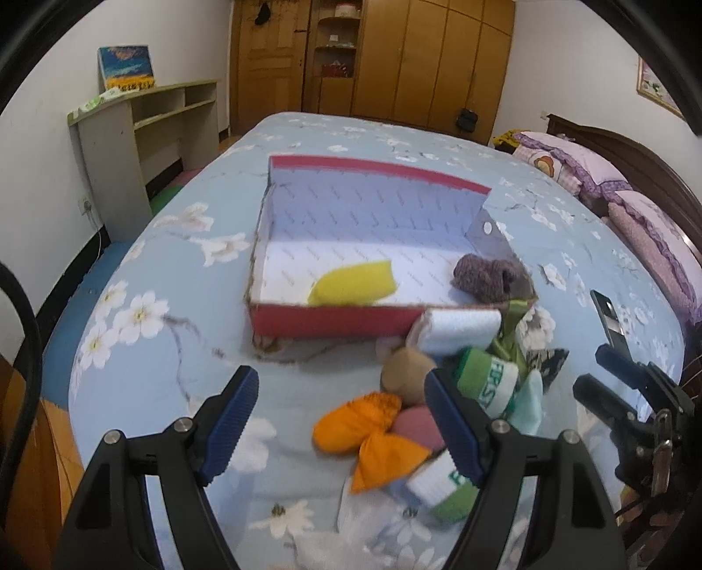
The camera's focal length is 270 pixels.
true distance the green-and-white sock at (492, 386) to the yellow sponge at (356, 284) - 13.1 cm.
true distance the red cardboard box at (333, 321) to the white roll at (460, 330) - 9.9 cm.
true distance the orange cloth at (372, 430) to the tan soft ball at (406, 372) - 4.8 cm.
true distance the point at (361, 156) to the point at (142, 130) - 151.6 cm.
